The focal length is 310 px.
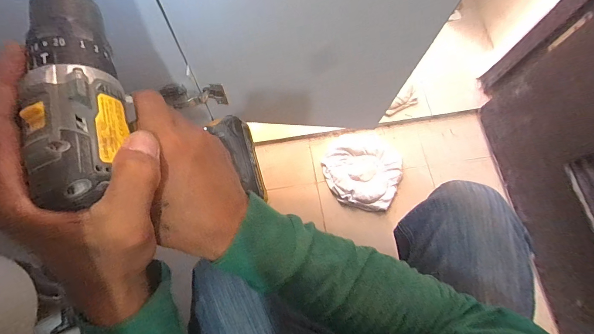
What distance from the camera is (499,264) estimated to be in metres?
0.402

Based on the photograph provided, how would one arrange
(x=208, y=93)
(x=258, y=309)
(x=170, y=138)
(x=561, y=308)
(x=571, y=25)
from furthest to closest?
(x=561, y=308) → (x=571, y=25) → (x=208, y=93) → (x=258, y=309) → (x=170, y=138)

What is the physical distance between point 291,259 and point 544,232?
69.7 centimetres

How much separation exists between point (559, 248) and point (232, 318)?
0.695 meters

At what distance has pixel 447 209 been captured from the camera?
1.466 feet

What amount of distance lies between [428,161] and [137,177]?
2.511 feet

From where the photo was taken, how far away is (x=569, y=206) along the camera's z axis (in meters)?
0.617

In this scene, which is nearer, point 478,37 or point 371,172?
point 371,172

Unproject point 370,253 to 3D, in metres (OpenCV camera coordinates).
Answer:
(0.072, 0.084, 0.298)

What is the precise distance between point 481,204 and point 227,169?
36.9cm

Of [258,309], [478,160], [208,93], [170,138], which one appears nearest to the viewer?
[170,138]

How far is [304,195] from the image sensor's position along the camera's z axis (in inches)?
30.79

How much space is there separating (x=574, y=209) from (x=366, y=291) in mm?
591

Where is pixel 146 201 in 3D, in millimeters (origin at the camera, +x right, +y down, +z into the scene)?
(-86, 20, 176)

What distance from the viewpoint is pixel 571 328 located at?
62.0cm

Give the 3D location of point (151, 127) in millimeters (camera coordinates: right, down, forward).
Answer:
(-100, -28, 212)

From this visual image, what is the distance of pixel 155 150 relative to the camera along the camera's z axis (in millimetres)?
191

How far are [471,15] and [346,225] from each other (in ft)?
2.414

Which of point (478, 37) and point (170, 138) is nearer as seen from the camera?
point (170, 138)

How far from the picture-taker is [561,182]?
2.013 ft

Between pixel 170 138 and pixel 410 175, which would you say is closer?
pixel 170 138

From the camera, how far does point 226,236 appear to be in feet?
0.745

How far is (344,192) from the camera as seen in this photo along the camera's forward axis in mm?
753
